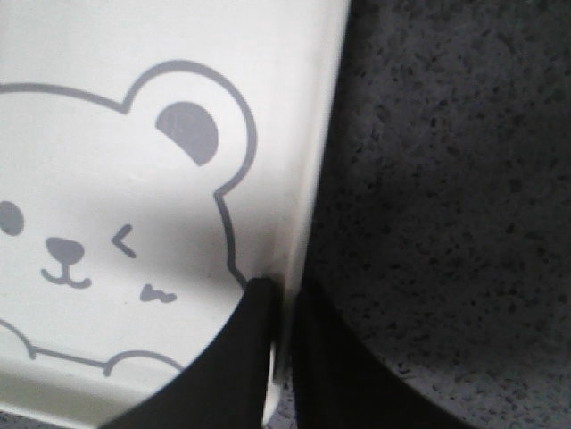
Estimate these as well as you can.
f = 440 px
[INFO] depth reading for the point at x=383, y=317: 122mm
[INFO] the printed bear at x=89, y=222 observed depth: 124mm
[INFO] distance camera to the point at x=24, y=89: 114mm
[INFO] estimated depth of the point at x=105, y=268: 128mm
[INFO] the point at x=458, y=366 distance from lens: 123mm
